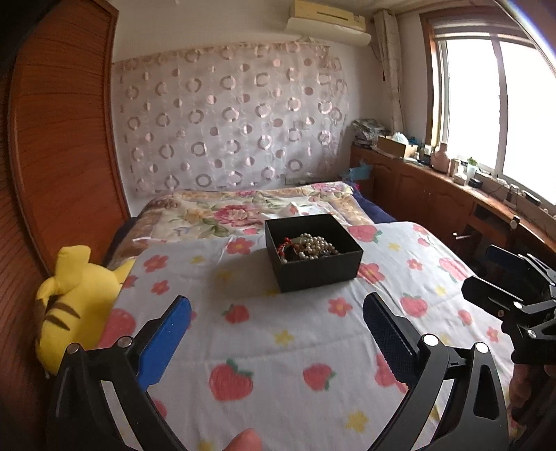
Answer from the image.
> Is point (416, 175) located more distant from the camera compared to point (243, 359)?
A. No
B. Yes
B
> How far away does point (362, 96) sit from the point where this was shot?
A. 92 cm
B. 130 cm
C. 185 cm
C
> Point (314, 413) and point (238, 115): distance?
A. 210 cm
B. 345 cm
A
